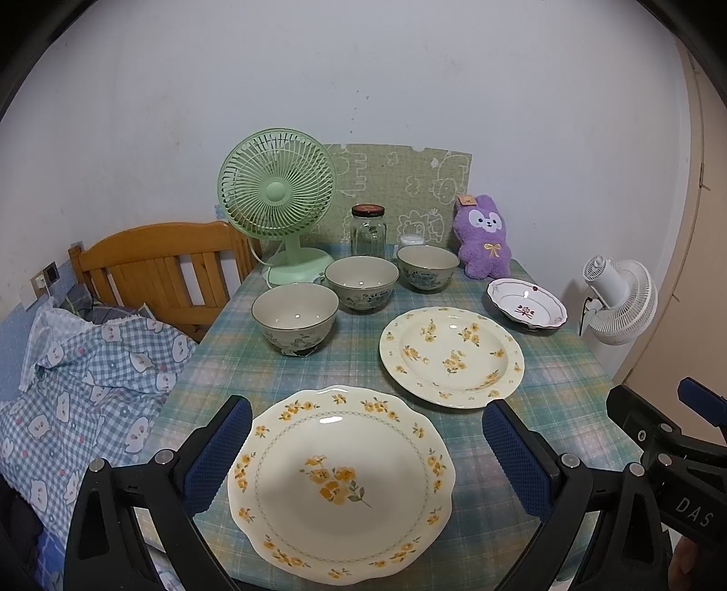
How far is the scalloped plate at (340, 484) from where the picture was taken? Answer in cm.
24.1

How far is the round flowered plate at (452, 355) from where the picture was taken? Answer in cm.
39.5

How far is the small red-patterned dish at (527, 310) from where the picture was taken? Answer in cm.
49.9

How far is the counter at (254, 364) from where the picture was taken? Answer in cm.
38.2

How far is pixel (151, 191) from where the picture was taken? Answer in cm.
59.6

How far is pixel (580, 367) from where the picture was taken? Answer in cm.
36.9

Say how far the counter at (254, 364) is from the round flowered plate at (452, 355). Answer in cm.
29.1

